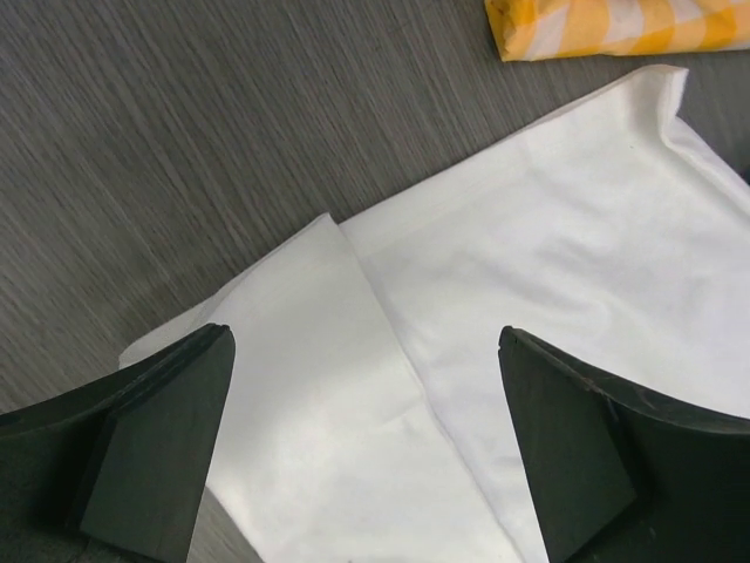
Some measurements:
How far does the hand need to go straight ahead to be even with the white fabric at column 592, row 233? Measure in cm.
12.1

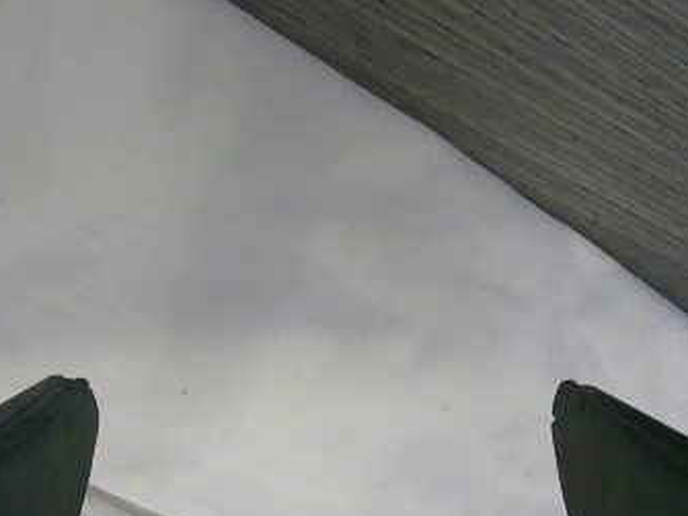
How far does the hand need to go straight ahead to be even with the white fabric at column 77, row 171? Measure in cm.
6.6

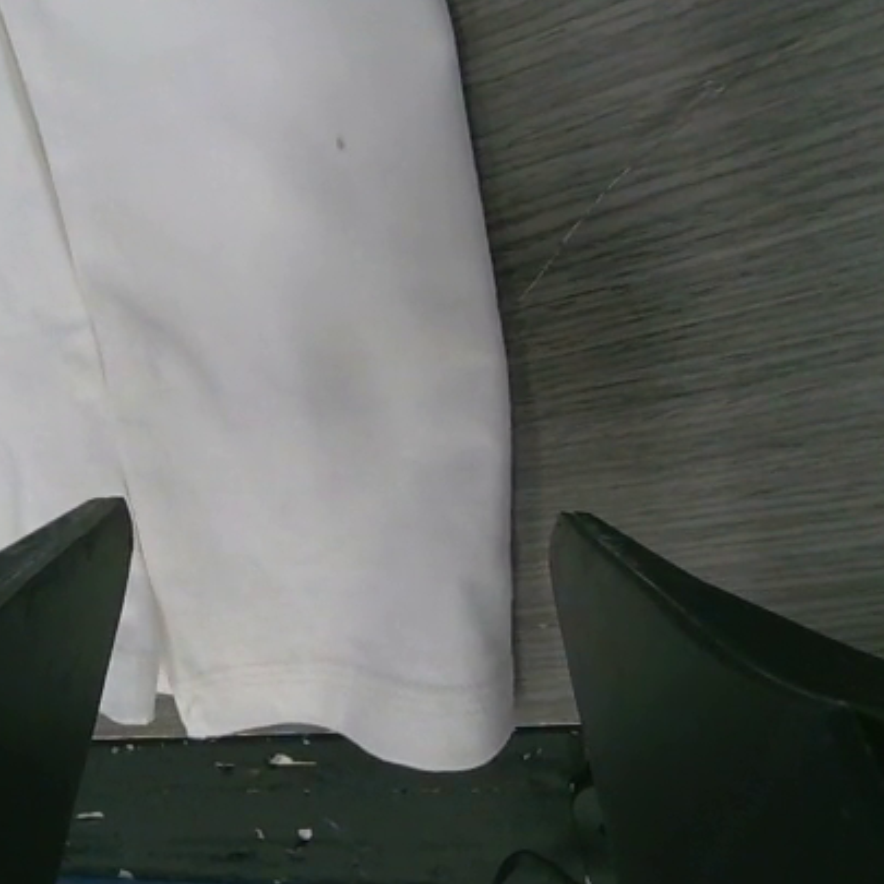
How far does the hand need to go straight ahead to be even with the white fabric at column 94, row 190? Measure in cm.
10.7

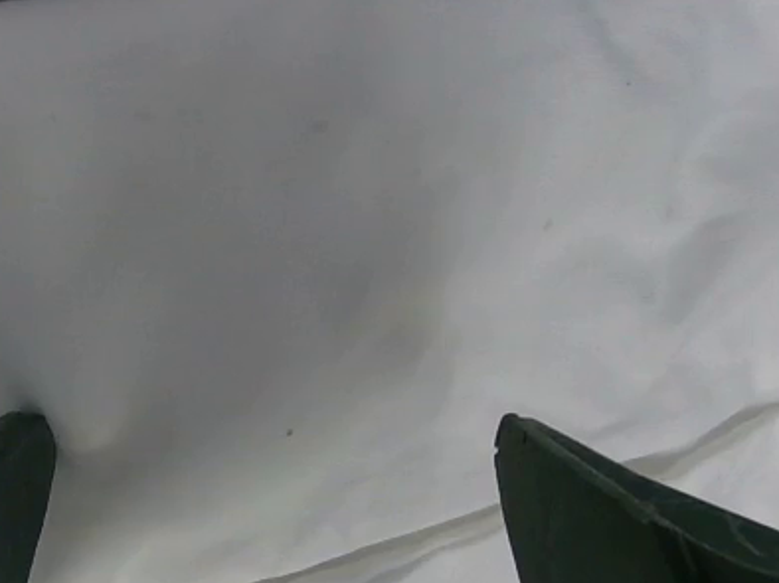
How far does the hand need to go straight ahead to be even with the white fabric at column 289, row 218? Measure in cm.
3.7

